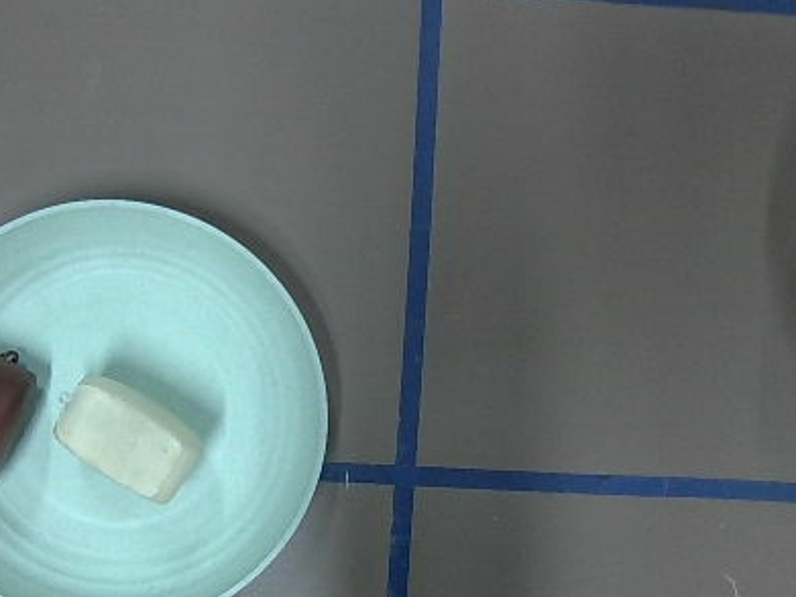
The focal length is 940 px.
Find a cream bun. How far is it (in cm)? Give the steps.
Pixel: (131, 439)
Edges: (70, 399), (185, 476)
Size in the image = √((185 − 70)² + (476 − 399)²) = 138 px
Physical size ≈ 6.2 cm
Distance from the camera = focal length × physical size / size in the image = 940 × 6.2 / 138 = 42.2 cm
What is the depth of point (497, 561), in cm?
47.1
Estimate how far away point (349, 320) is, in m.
0.463
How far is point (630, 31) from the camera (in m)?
0.459
